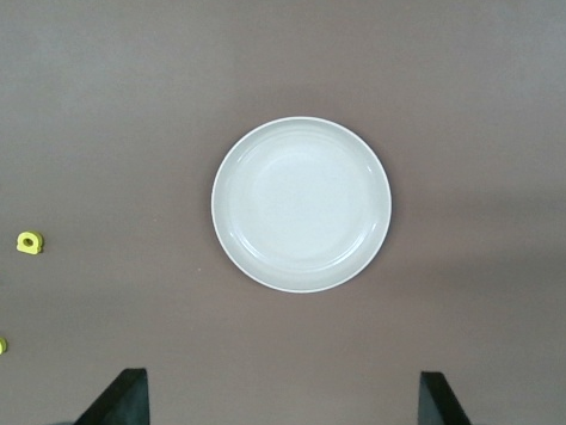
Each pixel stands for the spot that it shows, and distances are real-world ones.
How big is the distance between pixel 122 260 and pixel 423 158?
0.371m

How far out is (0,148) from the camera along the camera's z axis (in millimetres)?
545

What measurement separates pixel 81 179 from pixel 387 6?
15.38 inches

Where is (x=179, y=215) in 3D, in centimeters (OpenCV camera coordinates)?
(-11.9, 0.3, 54.6)

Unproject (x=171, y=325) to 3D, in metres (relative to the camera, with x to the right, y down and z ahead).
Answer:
(-0.136, 0.138, 0.576)

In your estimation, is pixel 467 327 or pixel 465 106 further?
pixel 467 327

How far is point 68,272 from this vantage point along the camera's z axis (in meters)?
0.571

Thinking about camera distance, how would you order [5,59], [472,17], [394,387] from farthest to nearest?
[394,387]
[5,59]
[472,17]

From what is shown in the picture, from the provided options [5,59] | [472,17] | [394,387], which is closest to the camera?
[472,17]

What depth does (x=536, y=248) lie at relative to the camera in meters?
0.522

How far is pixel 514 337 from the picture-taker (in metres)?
0.545

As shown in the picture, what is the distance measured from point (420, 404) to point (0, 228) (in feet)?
1.858

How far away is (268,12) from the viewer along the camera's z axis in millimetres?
493

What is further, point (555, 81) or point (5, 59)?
point (5, 59)

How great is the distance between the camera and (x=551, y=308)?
534 mm

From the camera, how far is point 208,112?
51.9 centimetres

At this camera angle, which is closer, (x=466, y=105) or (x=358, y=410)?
(x=466, y=105)

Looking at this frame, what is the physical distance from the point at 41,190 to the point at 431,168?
0.449 m

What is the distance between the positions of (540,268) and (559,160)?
12.8 cm

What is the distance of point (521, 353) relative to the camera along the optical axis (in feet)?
1.800

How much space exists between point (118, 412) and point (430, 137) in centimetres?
45.2

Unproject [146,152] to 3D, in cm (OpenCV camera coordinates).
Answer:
(-15.3, -6.8, 53.4)

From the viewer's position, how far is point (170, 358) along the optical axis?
586 mm
